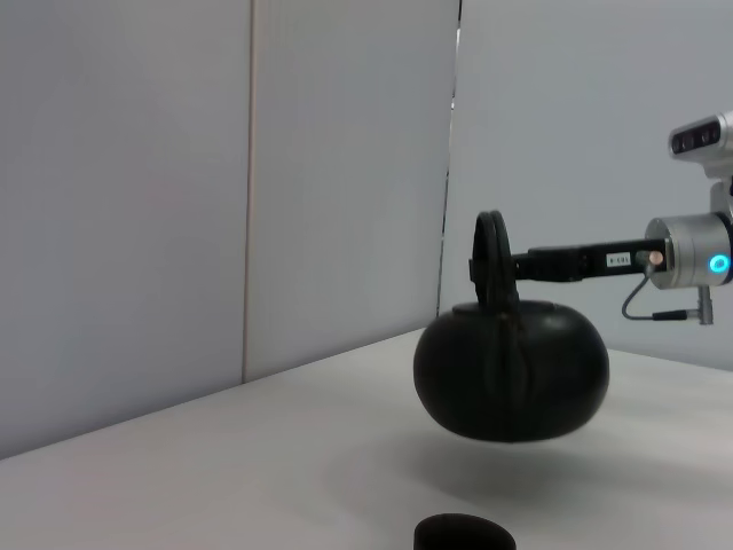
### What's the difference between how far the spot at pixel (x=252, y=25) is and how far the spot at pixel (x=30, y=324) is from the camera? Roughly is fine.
14 cm

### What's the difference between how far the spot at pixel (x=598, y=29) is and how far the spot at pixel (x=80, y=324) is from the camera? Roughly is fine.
33 cm

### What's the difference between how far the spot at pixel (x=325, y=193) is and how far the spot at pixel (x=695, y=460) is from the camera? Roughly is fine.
21 cm

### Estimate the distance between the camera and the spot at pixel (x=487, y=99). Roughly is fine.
95 cm

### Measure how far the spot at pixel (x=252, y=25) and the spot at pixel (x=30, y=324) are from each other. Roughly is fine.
33 cm

